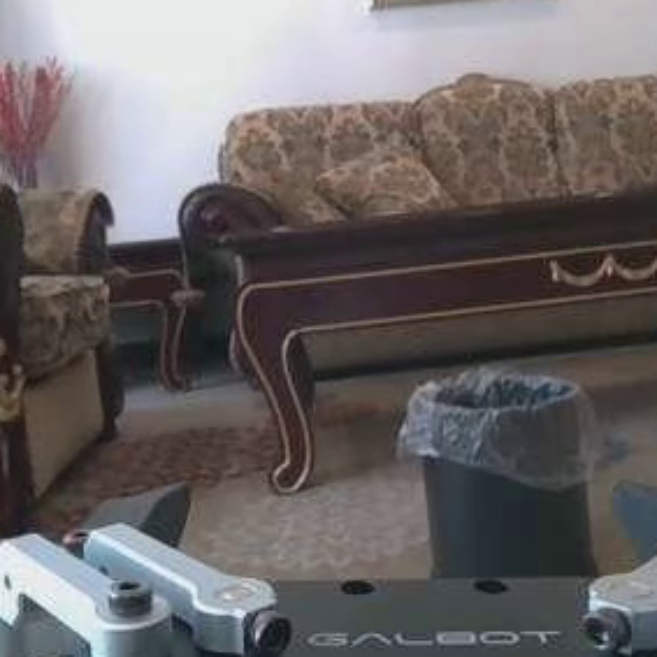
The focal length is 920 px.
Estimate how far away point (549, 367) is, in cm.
266.3
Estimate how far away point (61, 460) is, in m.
1.935
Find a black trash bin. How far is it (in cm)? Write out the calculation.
Location: (504, 442)
Endpoints: (423, 473), (588, 473)
Size in the image = 588 - 423 = 165 px
Real size: about 21.3 cm
Depth = focal length * real size / size in the image = 920 * 21.3 / 165 = 118.8 cm
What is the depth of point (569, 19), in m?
3.928
